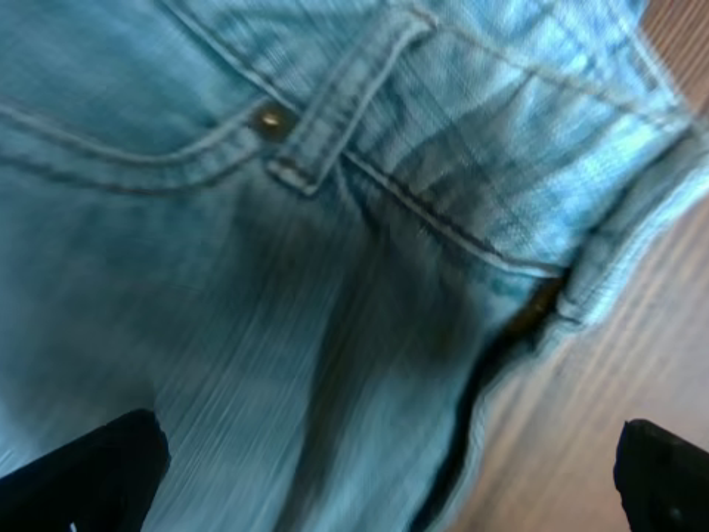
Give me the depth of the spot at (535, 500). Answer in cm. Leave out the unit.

21.2

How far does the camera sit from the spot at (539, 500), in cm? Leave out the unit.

21.2

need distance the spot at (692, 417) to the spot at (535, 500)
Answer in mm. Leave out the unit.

80

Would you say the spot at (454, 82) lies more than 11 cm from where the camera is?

Yes.

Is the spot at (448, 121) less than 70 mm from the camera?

No.

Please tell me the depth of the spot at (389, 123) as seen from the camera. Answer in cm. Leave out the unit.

15.6

